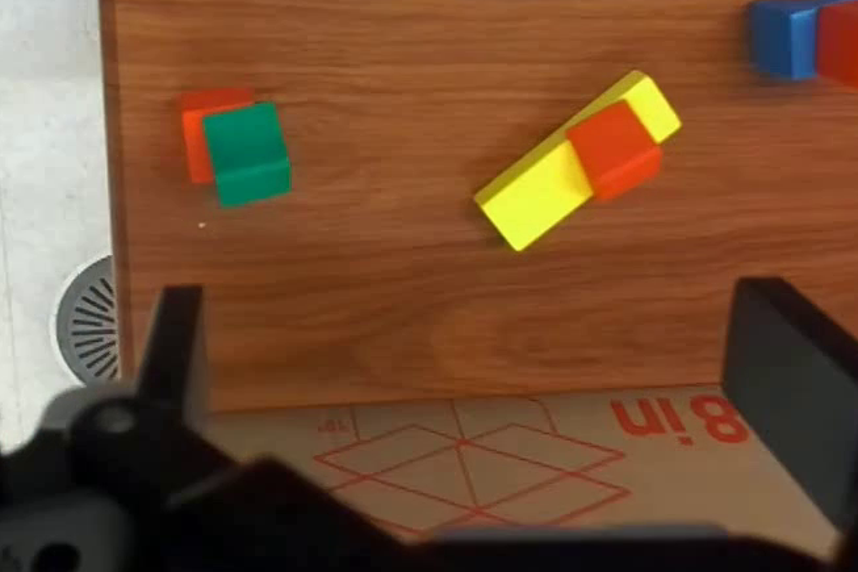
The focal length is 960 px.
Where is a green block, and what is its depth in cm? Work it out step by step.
Pixel: (246, 134)
Edges: (238, 110), (258, 200)
Apparent size = sqrt((258 - 238)**2 + (200 - 110)**2) = 92 px
Real size ~ 3.6 cm
Depth = focal length * real size / apparent size = 960 * 3.6 / 92 = 37.6 cm
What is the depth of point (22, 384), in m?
1.262
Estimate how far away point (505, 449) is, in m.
0.481
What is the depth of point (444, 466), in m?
0.470
